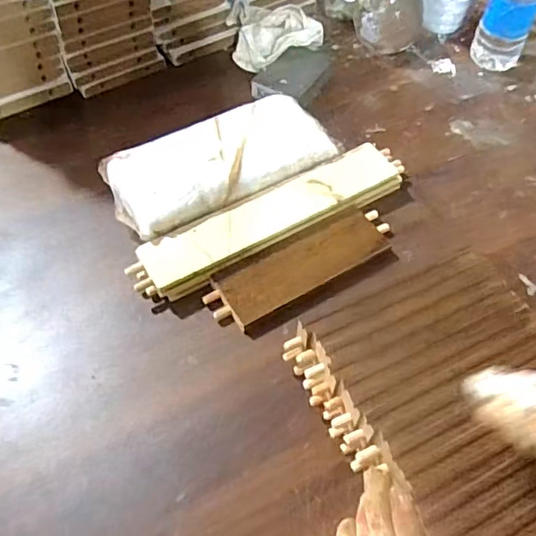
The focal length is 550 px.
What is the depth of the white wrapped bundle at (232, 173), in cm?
58.7
